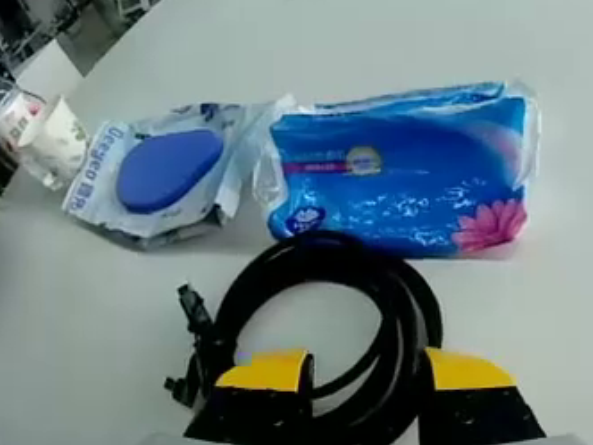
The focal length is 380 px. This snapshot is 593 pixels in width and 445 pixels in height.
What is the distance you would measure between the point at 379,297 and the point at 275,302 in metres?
0.05

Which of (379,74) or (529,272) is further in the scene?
(379,74)

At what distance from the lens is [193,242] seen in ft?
0.75

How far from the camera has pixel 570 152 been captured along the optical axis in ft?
0.50

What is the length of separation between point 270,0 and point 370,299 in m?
0.41

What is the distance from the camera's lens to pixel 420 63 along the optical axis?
0.775 feet

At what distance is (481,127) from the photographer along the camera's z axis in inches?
6.07

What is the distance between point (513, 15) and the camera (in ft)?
0.75

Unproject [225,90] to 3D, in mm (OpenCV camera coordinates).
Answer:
(-66, -116, 320)

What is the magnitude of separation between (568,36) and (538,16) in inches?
1.42

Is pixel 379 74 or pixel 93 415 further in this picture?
pixel 379 74

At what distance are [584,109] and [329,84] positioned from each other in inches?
6.95

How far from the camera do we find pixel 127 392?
0.623 feet

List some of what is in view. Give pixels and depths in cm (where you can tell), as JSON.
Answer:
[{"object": "blue tissue pack", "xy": [402, 170], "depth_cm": 18.1}, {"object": "coiled black cable", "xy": [320, 320]}]

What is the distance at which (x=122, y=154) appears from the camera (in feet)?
1.04

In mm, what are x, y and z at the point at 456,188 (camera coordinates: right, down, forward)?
(75, -15, 165)

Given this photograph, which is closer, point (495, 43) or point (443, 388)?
point (443, 388)

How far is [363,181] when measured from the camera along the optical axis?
0.615ft
